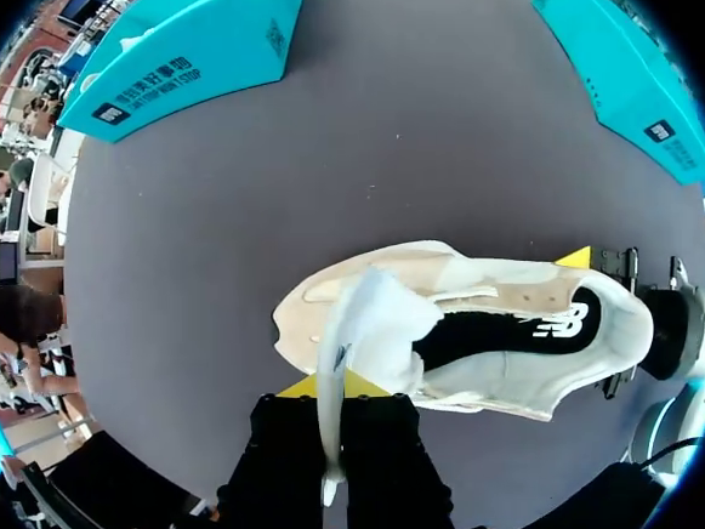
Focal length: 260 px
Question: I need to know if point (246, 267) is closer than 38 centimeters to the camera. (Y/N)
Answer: Y

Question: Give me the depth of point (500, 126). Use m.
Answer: About 0.20 meters

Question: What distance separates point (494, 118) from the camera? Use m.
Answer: About 0.20 meters

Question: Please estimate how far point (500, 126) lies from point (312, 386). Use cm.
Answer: About 27 centimeters

